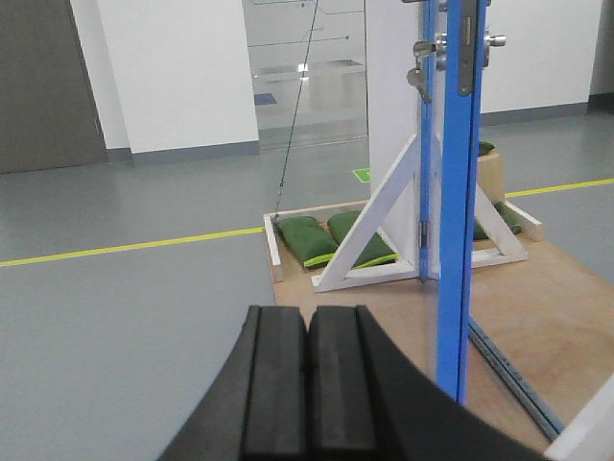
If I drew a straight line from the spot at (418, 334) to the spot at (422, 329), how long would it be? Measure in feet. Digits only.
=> 0.1
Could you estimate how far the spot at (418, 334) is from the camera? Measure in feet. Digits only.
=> 5.0
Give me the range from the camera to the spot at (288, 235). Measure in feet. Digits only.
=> 7.0
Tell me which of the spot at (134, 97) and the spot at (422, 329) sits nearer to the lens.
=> spot at (422, 329)
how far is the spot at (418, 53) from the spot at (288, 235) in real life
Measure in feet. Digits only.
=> 4.8
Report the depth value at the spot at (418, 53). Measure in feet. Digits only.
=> 2.5
